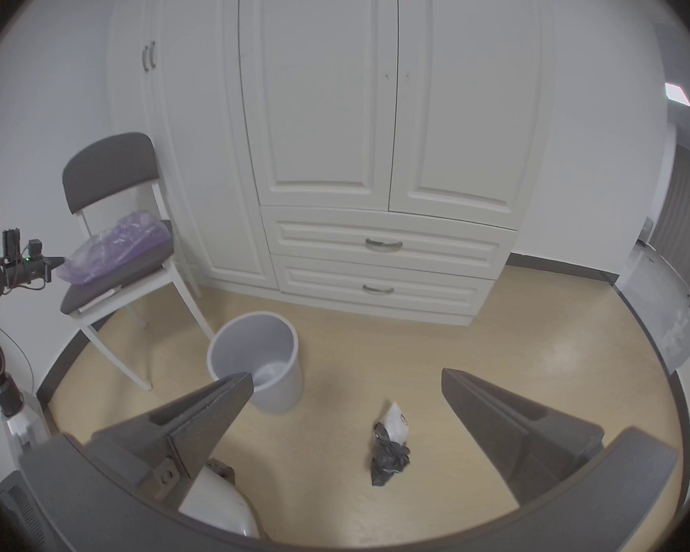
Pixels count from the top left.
The picture puts the point at (361, 246) at a depth of 63 cm.
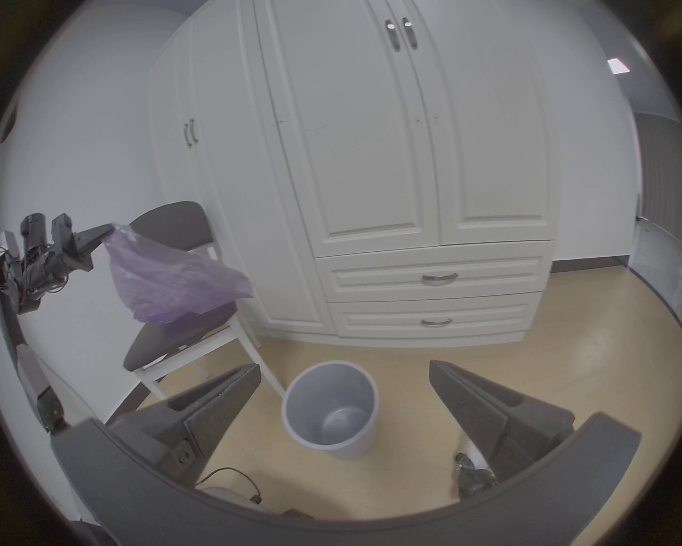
The picture puts the point at (259, 143) at a depth of 47 cm.
